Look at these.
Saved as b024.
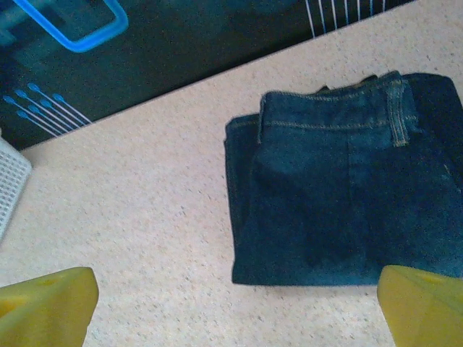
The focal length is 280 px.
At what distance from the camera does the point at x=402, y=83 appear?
Somewhere near 26.6 centimetres.

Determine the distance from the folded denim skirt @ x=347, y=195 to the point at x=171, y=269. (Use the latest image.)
Looks like 25.8 centimetres.

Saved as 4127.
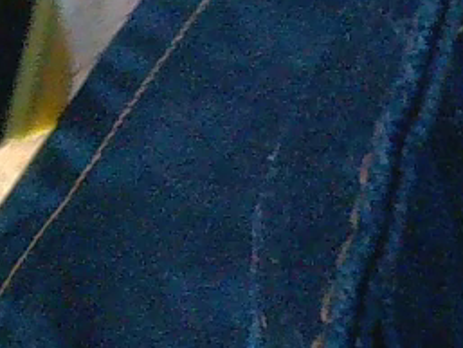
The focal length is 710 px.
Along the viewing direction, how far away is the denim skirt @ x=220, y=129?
Looks like 18.3 centimetres.

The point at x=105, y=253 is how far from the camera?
Its depth is about 18.6 centimetres.

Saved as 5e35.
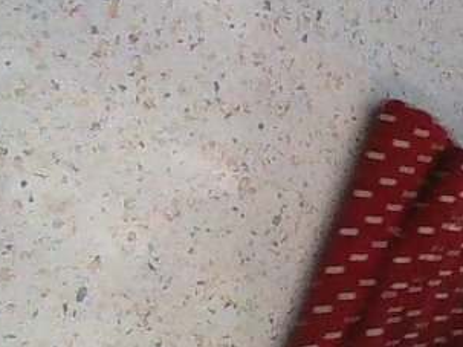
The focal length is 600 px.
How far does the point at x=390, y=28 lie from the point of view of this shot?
26.9 centimetres from the camera.

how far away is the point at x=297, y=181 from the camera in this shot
24.5 centimetres from the camera.

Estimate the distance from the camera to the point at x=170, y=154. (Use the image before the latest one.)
18.6 centimetres from the camera.

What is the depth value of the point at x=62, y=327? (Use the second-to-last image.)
The camera is 18.6 centimetres from the point at x=62, y=327.

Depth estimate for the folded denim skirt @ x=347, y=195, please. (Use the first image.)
It's 28.0 centimetres away.

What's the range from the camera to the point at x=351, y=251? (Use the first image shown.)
Maybe 25.4 centimetres.

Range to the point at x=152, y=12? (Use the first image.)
Roughly 43.0 centimetres from the viewpoint.

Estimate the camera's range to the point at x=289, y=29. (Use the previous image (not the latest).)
The camera is 18.1 centimetres from the point at x=289, y=29.

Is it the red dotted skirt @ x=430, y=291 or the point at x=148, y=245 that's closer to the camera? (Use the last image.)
I'd say the point at x=148, y=245.

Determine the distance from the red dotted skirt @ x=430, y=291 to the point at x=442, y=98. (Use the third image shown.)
9.6 centimetres or so.

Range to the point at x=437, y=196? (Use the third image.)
Depth: 27.8 centimetres.

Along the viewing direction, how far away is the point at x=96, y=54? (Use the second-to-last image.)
Maybe 20.2 centimetres.

